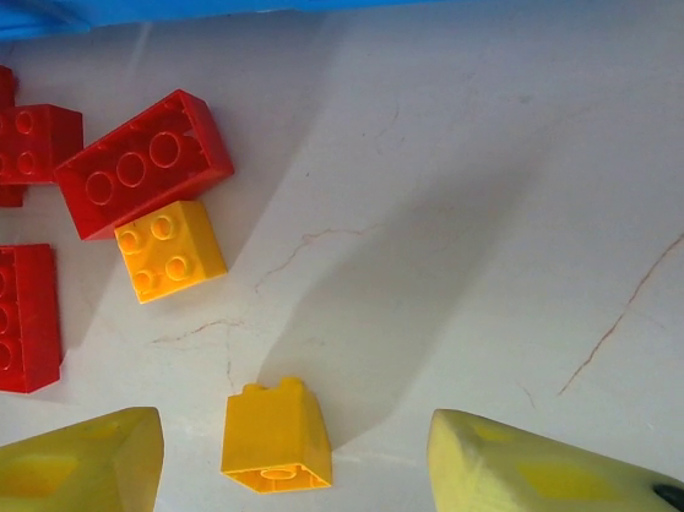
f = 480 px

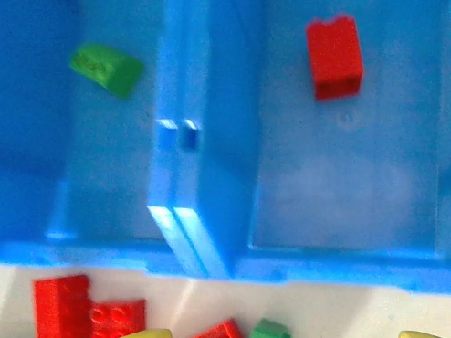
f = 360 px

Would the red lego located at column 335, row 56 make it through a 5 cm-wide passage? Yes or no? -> yes
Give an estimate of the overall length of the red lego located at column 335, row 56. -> Roughly 4.9 cm.
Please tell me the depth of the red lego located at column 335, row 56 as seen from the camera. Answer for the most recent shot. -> Depth: 22.7 cm.
